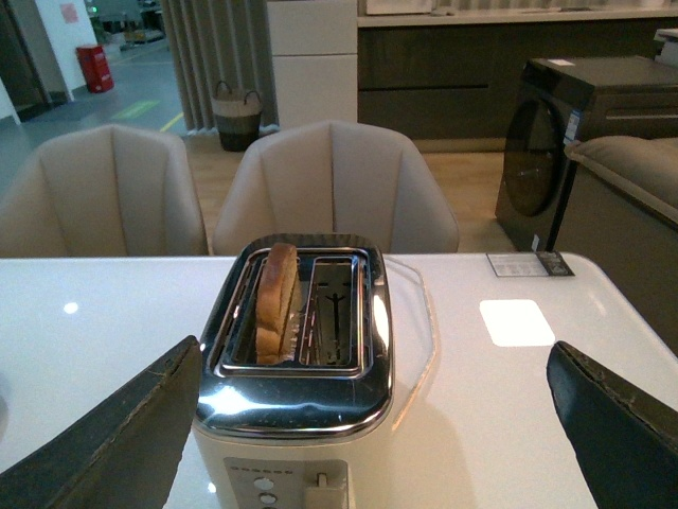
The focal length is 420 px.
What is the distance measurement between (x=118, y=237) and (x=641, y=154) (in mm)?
1526

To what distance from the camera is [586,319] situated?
635 mm

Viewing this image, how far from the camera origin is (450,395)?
520 millimetres

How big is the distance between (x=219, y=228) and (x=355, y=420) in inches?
25.32

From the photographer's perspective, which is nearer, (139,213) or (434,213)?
(434,213)

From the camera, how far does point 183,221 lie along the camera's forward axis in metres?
0.894

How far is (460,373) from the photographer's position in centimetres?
54.9

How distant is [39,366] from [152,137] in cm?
54.7

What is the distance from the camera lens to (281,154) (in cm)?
89.5

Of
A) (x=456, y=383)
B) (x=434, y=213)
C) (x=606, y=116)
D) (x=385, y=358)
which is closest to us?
(x=385, y=358)

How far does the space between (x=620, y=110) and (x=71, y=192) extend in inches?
68.86

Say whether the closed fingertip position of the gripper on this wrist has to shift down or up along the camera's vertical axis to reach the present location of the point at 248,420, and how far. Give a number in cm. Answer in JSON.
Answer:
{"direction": "down", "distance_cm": 8.3}

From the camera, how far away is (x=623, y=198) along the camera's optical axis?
136.6 cm

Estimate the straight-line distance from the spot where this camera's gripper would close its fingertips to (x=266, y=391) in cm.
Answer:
21.2

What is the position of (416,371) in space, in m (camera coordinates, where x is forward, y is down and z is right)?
(0.551, 0.146, 0.101)

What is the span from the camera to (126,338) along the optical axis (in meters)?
0.617

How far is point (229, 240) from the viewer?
0.837 meters

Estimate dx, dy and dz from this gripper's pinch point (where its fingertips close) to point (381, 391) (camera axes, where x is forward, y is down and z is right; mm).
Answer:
(192, 69, 22)

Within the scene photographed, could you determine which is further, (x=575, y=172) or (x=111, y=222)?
(x=575, y=172)

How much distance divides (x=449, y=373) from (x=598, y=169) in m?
1.264

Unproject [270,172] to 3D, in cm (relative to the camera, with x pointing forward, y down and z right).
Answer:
(89.3, -18.5, -14.5)

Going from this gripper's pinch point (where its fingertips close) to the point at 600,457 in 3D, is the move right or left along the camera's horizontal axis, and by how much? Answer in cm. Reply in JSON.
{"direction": "right", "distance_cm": 4.4}

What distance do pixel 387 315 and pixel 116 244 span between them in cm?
86.5

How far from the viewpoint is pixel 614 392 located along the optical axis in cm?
8.0

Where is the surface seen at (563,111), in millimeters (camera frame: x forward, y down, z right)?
(1657, -585, 886)

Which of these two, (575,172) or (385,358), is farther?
(575,172)

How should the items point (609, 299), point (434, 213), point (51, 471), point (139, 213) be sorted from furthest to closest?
point (139, 213) → point (434, 213) → point (609, 299) → point (51, 471)
